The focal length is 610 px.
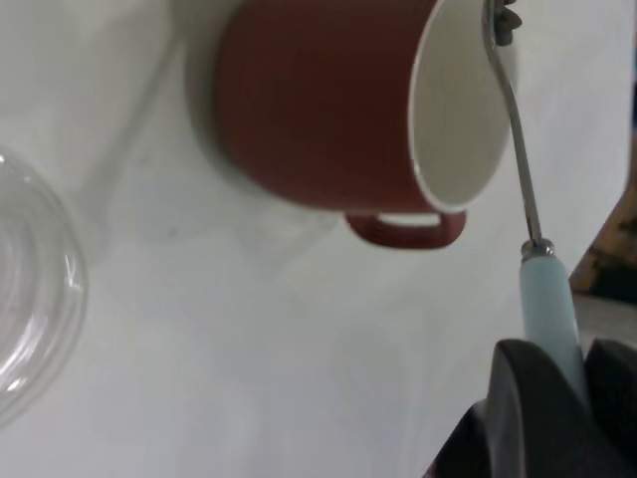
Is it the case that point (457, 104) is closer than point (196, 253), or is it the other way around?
point (457, 104)

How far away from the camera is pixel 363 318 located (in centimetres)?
35.3

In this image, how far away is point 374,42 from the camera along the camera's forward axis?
0.18 meters

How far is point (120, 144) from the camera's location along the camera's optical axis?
0.21 metres

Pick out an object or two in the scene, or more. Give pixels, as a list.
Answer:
- spoon (545, 290)

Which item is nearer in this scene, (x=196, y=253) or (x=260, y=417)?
(x=196, y=253)

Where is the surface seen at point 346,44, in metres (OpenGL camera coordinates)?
(0.007, 0.062, -0.188)

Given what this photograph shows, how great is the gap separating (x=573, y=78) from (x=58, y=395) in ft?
1.78

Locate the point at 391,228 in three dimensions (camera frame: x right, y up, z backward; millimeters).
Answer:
(31, 8, -285)

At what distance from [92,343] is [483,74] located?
0.555 feet

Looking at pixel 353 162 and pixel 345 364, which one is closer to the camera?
pixel 353 162

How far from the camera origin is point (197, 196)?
0.24m

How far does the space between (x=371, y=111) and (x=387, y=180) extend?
0.074 ft

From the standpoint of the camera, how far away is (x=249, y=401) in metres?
0.29

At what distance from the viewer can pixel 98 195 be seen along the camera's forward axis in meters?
0.21

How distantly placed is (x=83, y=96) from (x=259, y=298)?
0.12 m

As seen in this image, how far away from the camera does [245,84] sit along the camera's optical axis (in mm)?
209

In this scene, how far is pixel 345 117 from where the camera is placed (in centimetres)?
18.9
